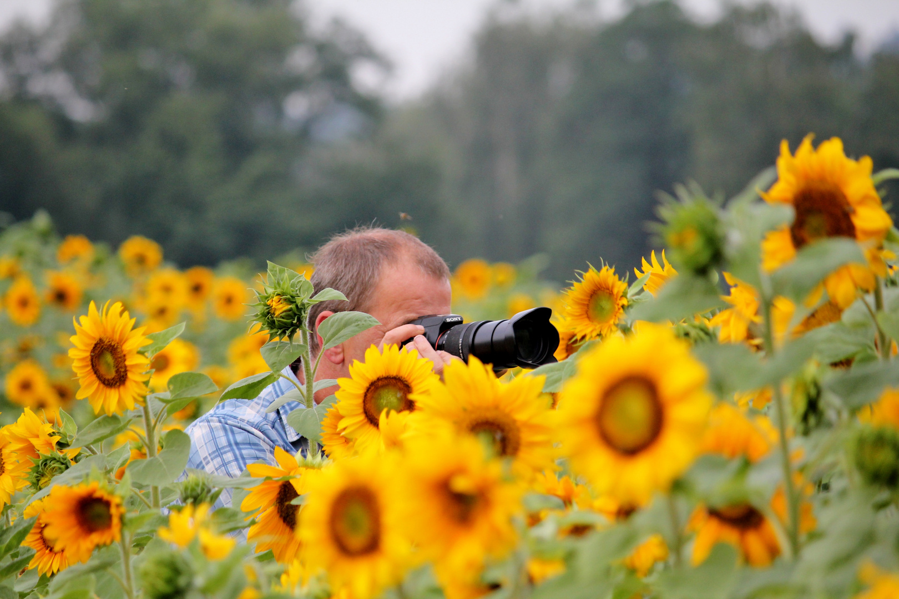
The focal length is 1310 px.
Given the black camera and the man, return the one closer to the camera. black camera
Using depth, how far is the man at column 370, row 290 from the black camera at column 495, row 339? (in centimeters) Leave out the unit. 41
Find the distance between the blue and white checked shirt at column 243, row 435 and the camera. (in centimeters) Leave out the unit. 201
